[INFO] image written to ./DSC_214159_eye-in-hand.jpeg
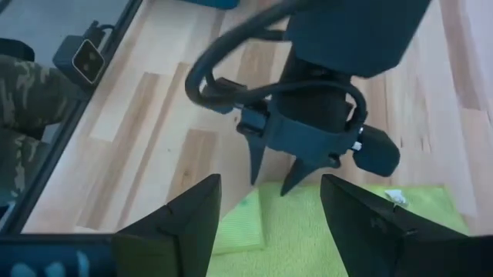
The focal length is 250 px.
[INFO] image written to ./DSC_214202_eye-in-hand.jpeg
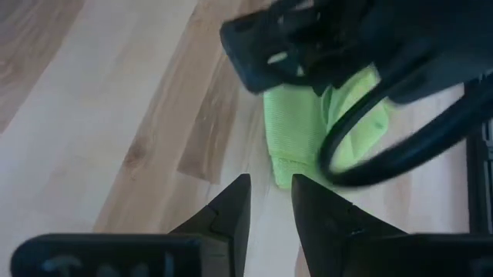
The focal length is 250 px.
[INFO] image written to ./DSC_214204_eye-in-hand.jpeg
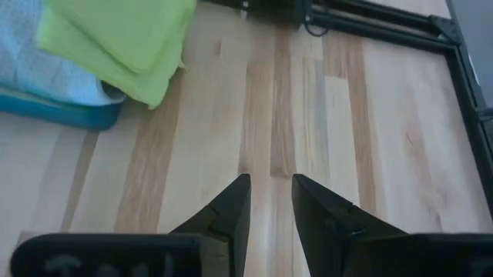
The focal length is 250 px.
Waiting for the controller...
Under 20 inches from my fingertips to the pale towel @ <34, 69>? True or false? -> True.
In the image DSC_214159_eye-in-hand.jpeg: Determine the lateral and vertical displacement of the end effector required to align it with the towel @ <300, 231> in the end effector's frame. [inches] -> Right by 1.9 inches and down by 5.3 inches.
